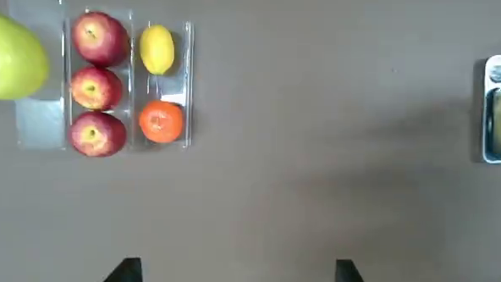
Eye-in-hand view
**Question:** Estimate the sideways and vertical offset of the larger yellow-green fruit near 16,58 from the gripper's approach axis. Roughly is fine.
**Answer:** left by 31 centimeters, then up by 15 centimeters

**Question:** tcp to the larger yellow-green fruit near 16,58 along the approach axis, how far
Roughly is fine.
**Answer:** 28 centimeters

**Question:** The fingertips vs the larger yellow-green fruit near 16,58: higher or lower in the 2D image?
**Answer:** lower

